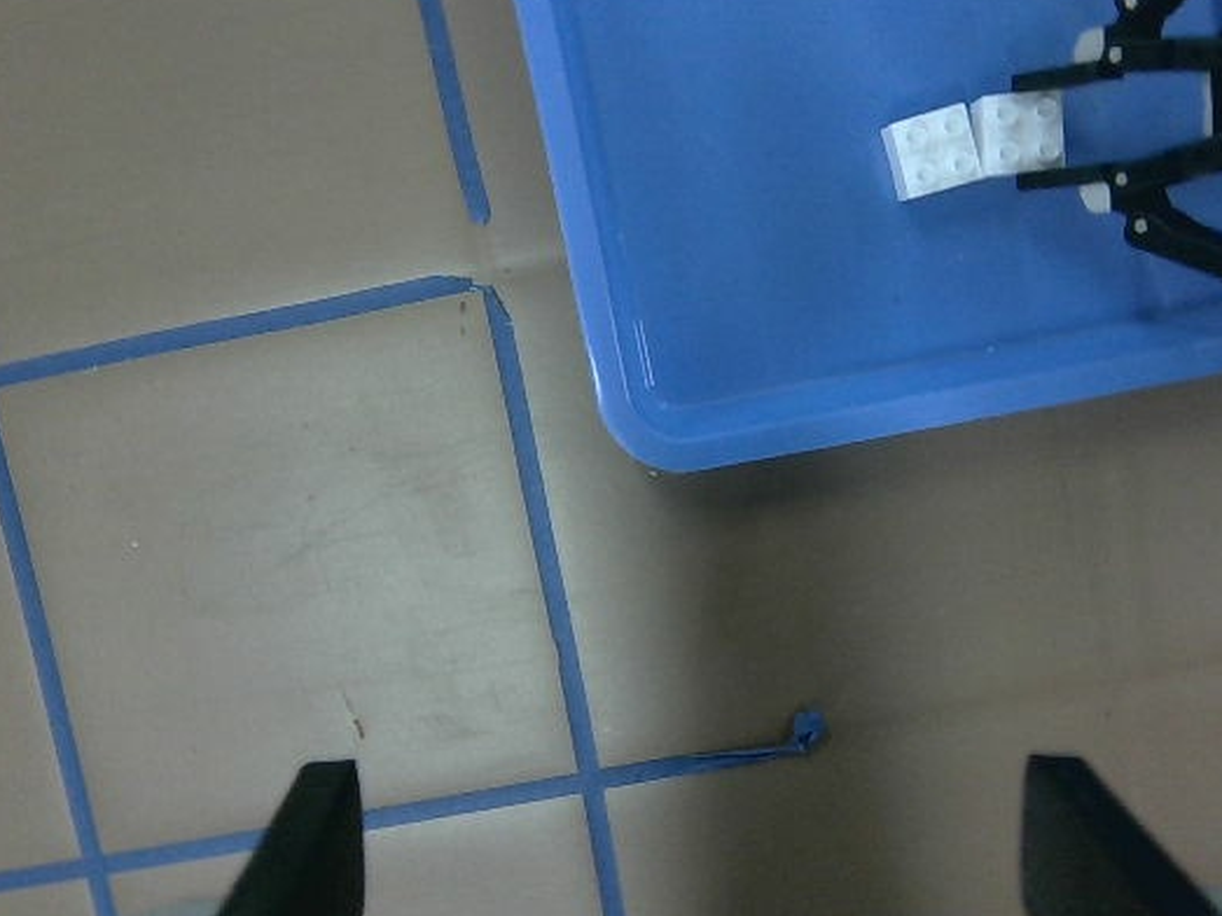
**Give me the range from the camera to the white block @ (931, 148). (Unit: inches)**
17.8 inches

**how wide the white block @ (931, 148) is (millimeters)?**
35 millimeters

